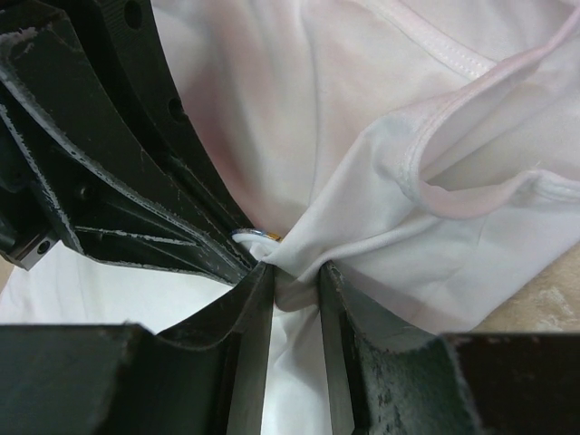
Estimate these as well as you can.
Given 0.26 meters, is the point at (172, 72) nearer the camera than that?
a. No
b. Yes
b

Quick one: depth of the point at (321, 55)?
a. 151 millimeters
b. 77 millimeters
a

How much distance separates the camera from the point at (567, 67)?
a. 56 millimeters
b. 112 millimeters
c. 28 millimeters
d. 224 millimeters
b

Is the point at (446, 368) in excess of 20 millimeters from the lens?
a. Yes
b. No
a

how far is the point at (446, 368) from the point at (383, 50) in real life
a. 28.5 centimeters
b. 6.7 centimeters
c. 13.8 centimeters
c

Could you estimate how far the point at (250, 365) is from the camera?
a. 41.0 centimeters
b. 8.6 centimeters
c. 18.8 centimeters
b

